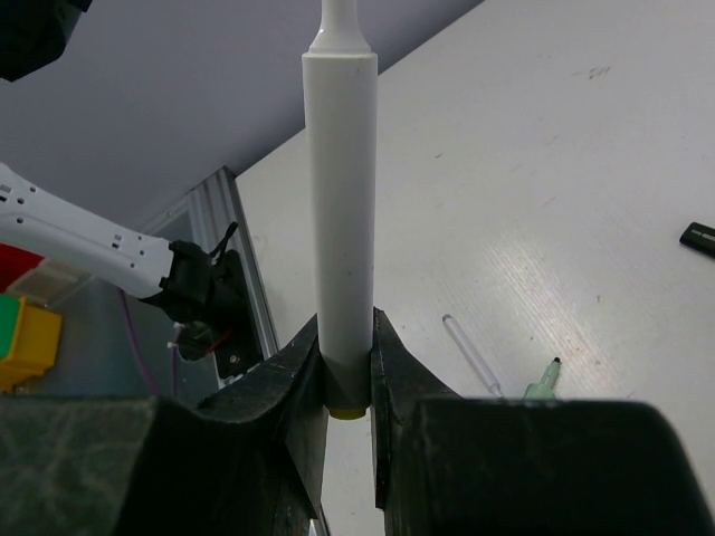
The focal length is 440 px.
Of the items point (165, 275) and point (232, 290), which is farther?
point (232, 290)

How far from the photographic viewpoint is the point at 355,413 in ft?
0.381

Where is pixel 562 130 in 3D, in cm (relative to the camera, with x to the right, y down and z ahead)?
(23.9, -16.5, 53.0)

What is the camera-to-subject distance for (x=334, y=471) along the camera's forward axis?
19.03 inches

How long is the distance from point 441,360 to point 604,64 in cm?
41.9

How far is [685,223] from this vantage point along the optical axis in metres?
0.427

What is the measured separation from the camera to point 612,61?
53.8 centimetres

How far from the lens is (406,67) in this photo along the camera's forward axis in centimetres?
70.2

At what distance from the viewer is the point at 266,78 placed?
27.88 inches

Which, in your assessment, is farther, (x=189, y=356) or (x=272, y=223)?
(x=272, y=223)

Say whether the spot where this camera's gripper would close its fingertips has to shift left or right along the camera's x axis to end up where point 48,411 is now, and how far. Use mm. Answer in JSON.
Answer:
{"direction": "left", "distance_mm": 20}

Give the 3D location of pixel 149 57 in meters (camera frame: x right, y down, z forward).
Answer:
(-0.311, -0.300, 0.624)

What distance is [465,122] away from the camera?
602 mm

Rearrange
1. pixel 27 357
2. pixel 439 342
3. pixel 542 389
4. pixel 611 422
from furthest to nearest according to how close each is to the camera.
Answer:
pixel 27 357, pixel 439 342, pixel 542 389, pixel 611 422

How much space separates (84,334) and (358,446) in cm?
59.5

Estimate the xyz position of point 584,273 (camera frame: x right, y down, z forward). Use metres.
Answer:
(0.226, 0.007, 0.450)

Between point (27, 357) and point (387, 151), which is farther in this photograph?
point (27, 357)

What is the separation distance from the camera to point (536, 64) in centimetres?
58.8

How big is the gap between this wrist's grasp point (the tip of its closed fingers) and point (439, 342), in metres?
0.358

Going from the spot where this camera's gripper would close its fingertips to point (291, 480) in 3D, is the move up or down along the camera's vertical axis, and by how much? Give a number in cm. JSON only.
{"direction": "down", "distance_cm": 1.7}

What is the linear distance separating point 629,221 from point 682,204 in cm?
4.9

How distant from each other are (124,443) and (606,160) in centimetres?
55.6

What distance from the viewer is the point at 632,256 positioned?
1.431ft

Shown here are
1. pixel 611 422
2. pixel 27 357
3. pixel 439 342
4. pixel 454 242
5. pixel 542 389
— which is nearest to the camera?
pixel 611 422

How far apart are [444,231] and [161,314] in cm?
47.9

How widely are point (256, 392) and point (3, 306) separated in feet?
2.954

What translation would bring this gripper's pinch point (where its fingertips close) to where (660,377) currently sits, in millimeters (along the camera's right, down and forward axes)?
(267, 81, 236)
